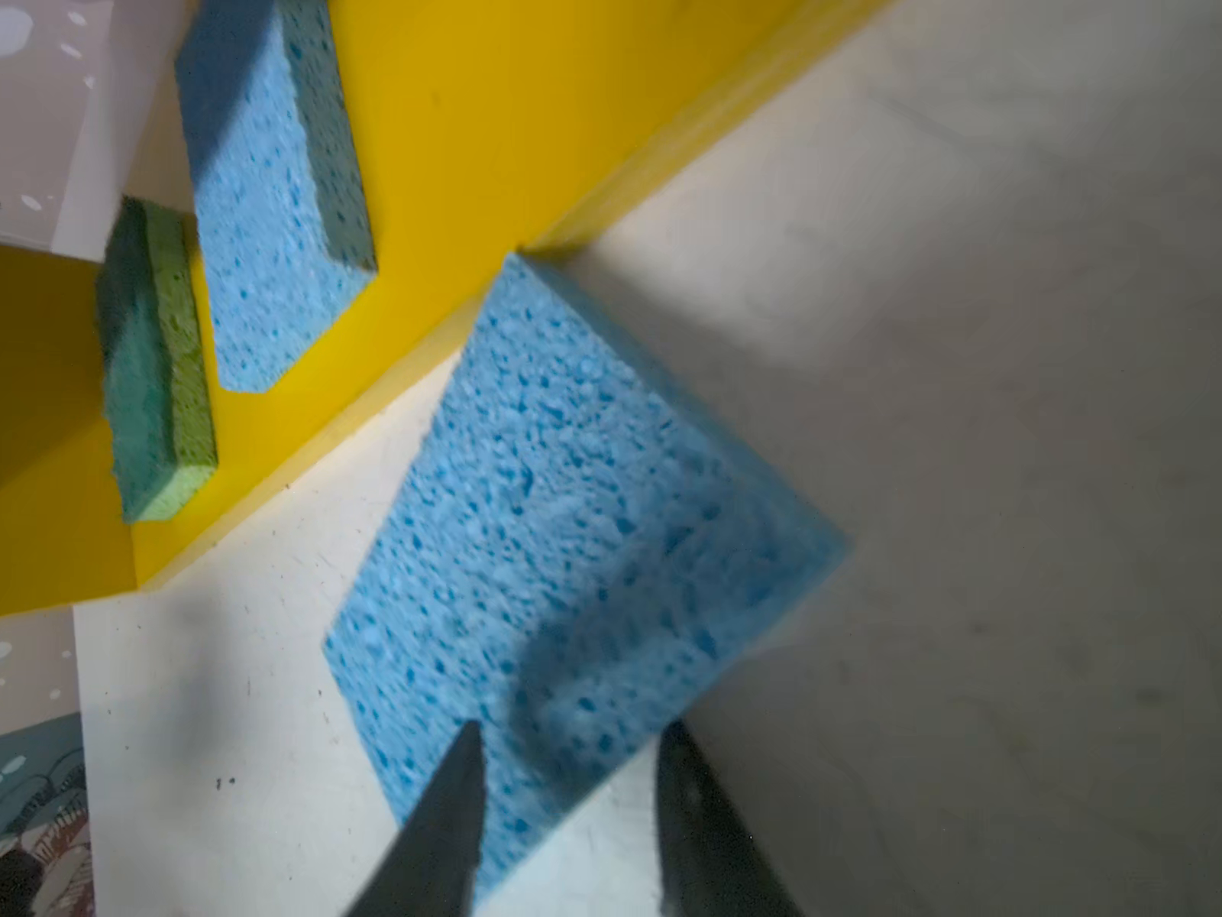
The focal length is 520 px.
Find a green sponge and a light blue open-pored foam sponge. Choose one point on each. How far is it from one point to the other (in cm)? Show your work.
Green sponge: at (159, 415), depth ≈ 19.6 cm
Light blue open-pored foam sponge: at (597, 545), depth ≈ 8.7 cm
Gap across the image ≈ 16.4 cm
Depth gap = 19.6 − 8.7 = 10.9 cm
Distance = √(gap across the image² + depth gap²) = √(16.4² + 10.9²) = 19.7 cm
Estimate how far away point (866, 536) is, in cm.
7.6
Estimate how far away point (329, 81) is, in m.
0.135
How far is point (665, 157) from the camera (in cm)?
8.7
